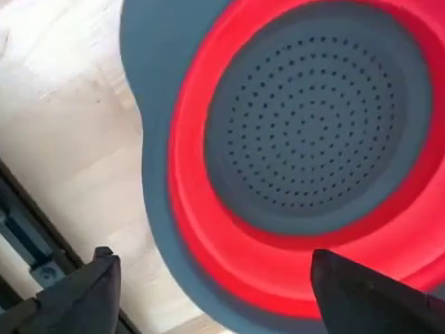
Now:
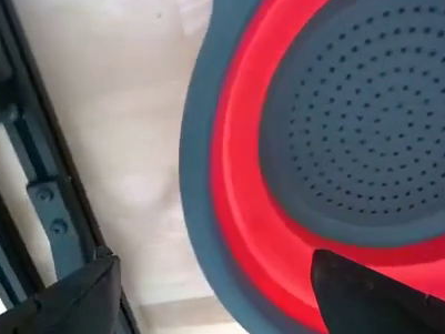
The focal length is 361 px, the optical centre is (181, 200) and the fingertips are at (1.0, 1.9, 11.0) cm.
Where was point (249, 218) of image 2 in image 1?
[212, 236]
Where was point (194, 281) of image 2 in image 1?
[187, 303]
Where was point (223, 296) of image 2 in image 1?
[207, 308]
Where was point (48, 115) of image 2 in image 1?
[29, 207]
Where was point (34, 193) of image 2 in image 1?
[38, 275]
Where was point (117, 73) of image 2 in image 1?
[76, 156]
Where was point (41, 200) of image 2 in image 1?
[46, 279]
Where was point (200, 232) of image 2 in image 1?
[174, 258]
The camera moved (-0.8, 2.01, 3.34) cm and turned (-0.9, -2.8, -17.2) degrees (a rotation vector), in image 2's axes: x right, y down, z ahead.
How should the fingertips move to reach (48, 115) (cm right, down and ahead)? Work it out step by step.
In image 1: (29, 207)
Lens distortion: small
Corrected for the turn = (29, 207) rotated by (0.9, 2.8, 17.2) degrees = (54, 159)
Disparity in y = 159 - 115 = 44 px
Pixels from centre = 159 - 200 = -41 px
Depth = (focal length · move down - pixels from centre · move ahead) / disparity = (361 · 2.01 - (-41) · 3.34) / 44 = (725.61 - (-136.94)) / 44 = 862.55 / 44 = 19.6 cm
Right of the camera = (x - centre x) · depth / focal length = (48 - 181) · 19.6 / 361 = -7.2 cm
Down from the camera = (y - centre y) · depth / focal length = (115 - 200) · 19.6 / 361 = -4.6 cm
From the fingertips = (right, down, depth) - fingertips = (-7.2, -4.6, 19.6) - (1.0, 1.9, 11.0) = (-8.2, -6.5, 8.6) cm
Between the fingers? no
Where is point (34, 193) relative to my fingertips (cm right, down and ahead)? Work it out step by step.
In image 1: (38, 275)
Lens distortion: small
Corrected for the turn = (38, 275) rotated by (0.9, 2.8, 17.2) degrees = (44, 226)
Disparity in y = 226 - 193 = 33 px
Pixels from centre = 226 - 200 = 26 px
Depth = (focal length · move down - pixels from centre · move ahead) / disparity = (361 · 2.01 - 26 · 3.34) / 33 = (725.61 - 86.84) / 33 = 638.77 / 33 = 19.4 cm
Right of the camera = (x - centre x) · depth / focal length = (34 - 181) · 19.4 / 361 = -7.9 cm
Down from the camera = (y - centre y) · depth / focal length = (193 - 200) · 19.4 / 361 = -0.4 cm
From the fingertips = (right, down, depth) - fingertips = (-7.9, -0.4, 19.4) - (1.0, 1.9, 11.0) = (-8.9, -2.3, 8.4) cm
Between the fingers? no
